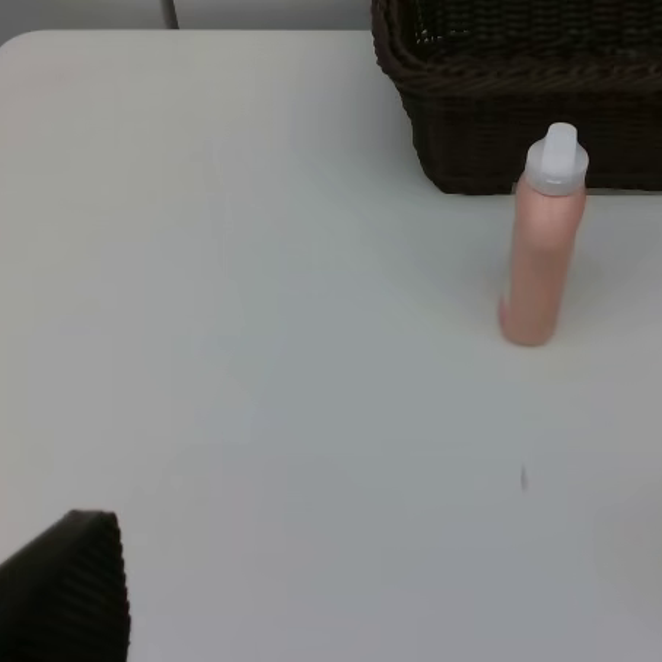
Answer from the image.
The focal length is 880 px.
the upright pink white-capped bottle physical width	3cm
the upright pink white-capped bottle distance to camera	41cm
